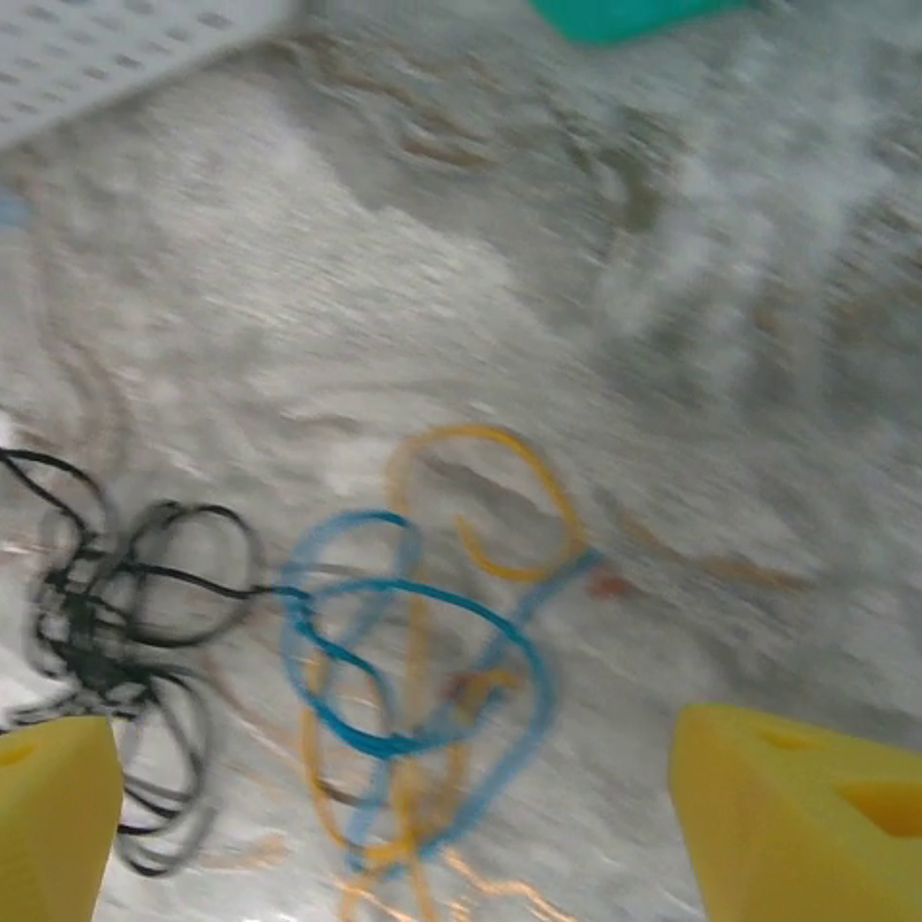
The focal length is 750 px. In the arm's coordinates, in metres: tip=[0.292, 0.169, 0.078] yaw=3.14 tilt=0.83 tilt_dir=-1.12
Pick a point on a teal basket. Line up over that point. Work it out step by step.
Teal basket: pixel (602, 27)
Where the gripper would land: (533, 718)
Gap right in the picture ≈ 0.031 m
Gap up in the picture ≈ 0.141 m
Picture right, in the arm's axes = (cos(yaw), sin(yaw)) = (cos(3.14), sin(3.14)) = (-1.000, 0.002)
Picture up, in the arm's axes = (-sin(yaw), cos(yaw)) = (-0.002, -1.000)
Move = gap right · picture right + gap up · picture up = 0.031 · (-1.000, 0.002) + 0.141 · (-0.002, -1.000) = (-0.031, -0.141) m
New position = tip + move = (0.292, 0.169) + (-0.031, -0.141) = (0.261, 0.028) m
Length of the move = √((-0.031)² + (-0.141)²) = 0.144 m
Lined up before moving (within 0.02 m)? 0.144 ≥ 0.02, so no
